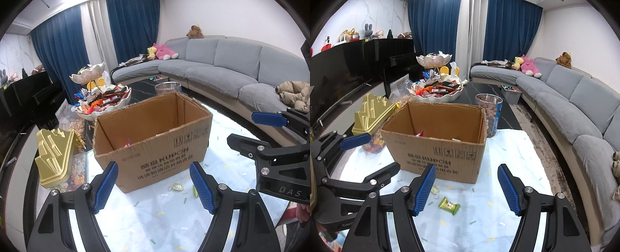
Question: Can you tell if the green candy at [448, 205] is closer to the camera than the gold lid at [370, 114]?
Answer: Yes

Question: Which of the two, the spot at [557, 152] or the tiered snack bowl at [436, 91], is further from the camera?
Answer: The spot at [557, 152]

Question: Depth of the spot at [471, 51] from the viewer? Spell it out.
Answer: Two thousand sixty-six millimetres

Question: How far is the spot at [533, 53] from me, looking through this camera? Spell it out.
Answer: Two thousand fourteen millimetres

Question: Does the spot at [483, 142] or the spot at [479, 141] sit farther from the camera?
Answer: The spot at [479, 141]

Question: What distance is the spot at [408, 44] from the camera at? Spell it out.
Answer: One thousand eight hundred thirty-two millimetres

